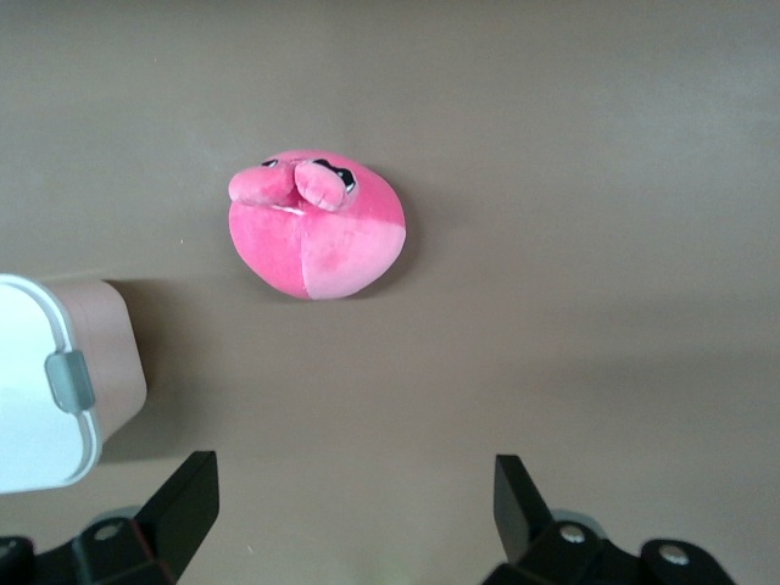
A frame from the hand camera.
The toy at (318, 226) is located 31.1 centimeters from the end effector's fingertips.
